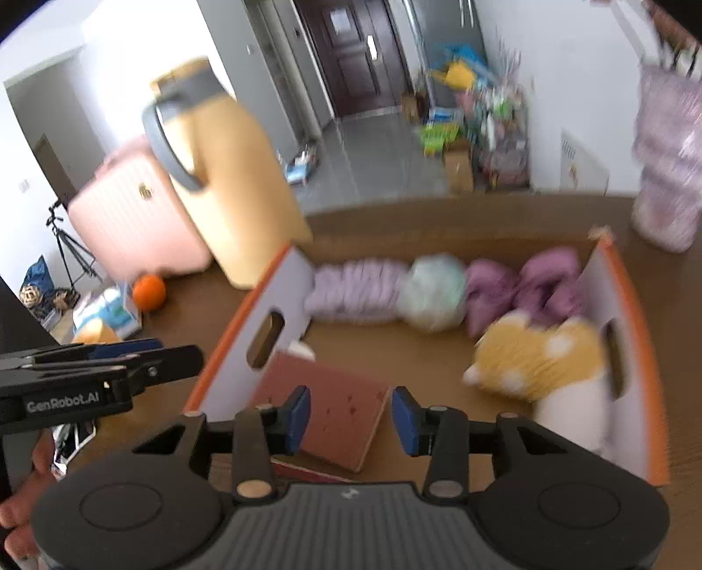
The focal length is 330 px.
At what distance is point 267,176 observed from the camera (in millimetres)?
353

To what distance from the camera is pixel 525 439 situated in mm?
76

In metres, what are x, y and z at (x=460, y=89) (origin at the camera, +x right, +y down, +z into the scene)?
(0.787, -1.671, 1.871)

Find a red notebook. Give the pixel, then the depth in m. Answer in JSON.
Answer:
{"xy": [327, 405], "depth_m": 0.230}

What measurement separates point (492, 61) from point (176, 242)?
250.5 centimetres

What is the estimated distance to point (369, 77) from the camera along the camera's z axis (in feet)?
11.40

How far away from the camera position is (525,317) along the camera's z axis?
8.66 inches

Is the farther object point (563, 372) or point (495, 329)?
point (495, 329)

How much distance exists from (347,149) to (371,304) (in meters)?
3.19

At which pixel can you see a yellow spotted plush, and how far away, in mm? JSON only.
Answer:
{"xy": [535, 359], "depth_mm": 198}

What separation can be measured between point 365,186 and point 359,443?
2353 mm

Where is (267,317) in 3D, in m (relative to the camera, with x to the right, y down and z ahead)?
(-0.083, 0.001, 0.313)

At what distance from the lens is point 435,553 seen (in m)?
0.04

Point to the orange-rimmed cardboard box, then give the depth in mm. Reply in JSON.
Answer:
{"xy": [632, 307], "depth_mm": 174}

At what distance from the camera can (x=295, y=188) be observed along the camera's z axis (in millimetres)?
2654

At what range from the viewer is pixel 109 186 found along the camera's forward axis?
0.37 meters

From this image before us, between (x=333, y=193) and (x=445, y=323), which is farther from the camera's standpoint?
(x=333, y=193)

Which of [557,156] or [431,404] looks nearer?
[431,404]

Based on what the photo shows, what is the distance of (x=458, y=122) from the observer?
210.3 centimetres

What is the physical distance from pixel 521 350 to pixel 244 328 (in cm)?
22.8
